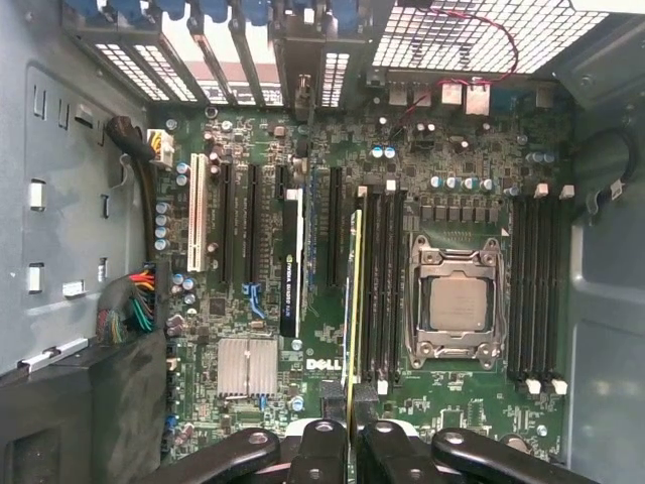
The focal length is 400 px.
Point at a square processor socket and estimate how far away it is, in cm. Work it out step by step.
Location: (458, 296)
Endpoints: (458, 272), (458, 331)
Apparent span = 331 - 272 = 59 px
Physical span ≈ 4.4 cm
Depth = focal length · physical span / apparent span = 400 · 4.4 / 59 = 29.8 cm
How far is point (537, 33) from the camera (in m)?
0.220
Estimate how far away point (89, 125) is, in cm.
22.1
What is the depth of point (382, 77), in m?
0.280
